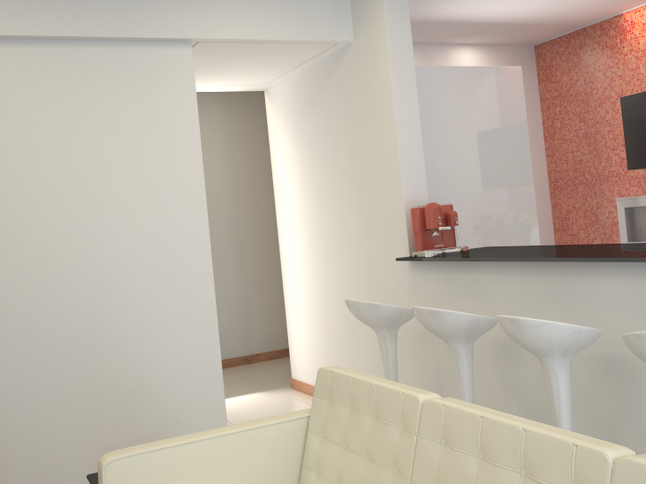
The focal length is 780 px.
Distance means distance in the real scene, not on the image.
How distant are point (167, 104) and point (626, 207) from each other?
162 inches

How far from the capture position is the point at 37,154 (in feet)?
15.5

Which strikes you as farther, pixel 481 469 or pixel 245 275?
pixel 245 275

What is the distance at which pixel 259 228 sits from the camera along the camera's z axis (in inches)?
353

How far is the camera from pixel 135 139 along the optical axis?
16.3 feet

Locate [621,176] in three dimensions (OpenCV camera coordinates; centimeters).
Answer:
(288, -63, 743)

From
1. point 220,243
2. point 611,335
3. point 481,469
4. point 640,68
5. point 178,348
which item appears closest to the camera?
point 481,469

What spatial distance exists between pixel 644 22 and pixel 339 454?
5748mm

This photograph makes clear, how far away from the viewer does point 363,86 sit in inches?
216

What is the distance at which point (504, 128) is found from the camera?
18.7 feet

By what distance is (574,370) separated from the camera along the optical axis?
12.5 ft

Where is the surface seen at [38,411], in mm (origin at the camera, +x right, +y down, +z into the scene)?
(-1668, 989, 4723)

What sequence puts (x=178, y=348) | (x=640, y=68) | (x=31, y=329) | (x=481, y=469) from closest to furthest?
(x=481, y=469), (x=31, y=329), (x=178, y=348), (x=640, y=68)

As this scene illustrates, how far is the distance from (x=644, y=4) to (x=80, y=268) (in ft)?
17.8

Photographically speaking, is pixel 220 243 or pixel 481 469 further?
pixel 220 243

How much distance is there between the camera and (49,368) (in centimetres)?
475

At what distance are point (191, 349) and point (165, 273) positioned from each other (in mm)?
517

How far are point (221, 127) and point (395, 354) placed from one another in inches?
187

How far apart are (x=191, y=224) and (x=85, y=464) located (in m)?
1.58

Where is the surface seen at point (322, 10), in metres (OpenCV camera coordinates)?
(-0.01, -1.64, 5.44)

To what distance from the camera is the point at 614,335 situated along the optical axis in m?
3.56

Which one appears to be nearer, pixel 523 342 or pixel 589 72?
pixel 523 342

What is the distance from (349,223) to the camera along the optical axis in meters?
5.90
